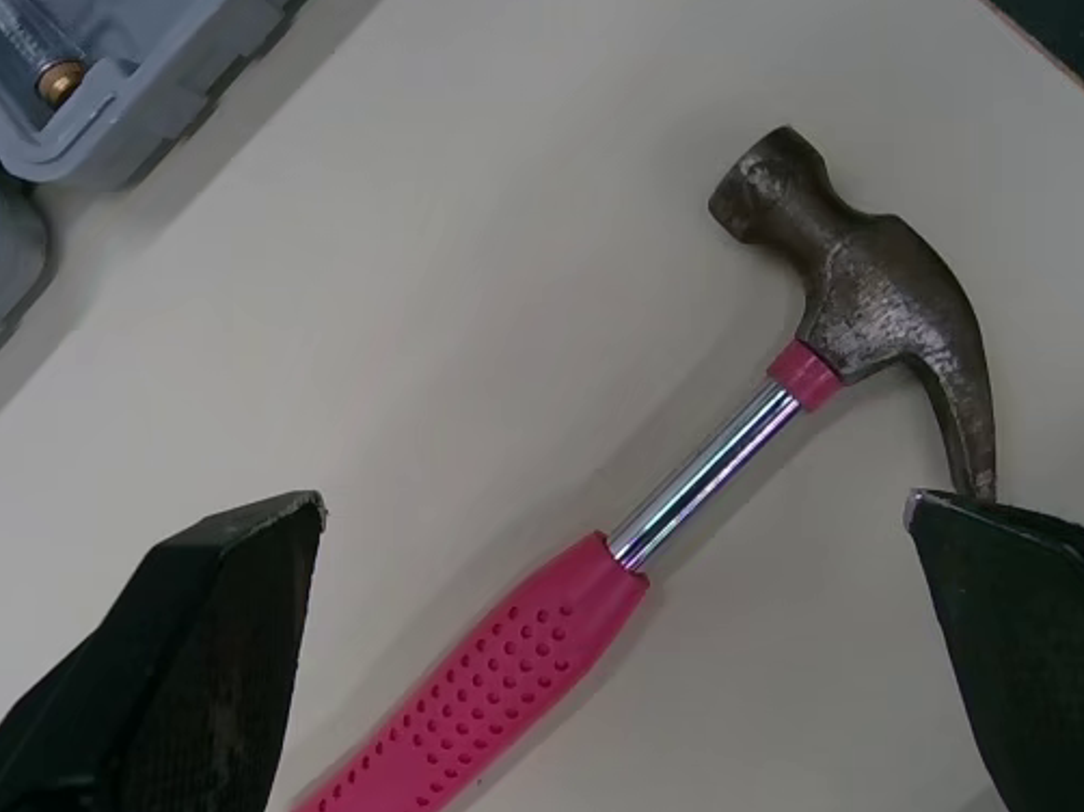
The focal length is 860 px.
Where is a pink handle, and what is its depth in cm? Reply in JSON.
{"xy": [549, 629], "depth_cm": 16.0}
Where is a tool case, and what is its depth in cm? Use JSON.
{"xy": [156, 3], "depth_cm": 18.5}
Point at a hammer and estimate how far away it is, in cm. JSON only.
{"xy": [884, 303], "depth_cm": 14.7}
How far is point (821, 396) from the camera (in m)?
0.151
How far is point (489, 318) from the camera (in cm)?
17.7
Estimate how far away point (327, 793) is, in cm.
17.3
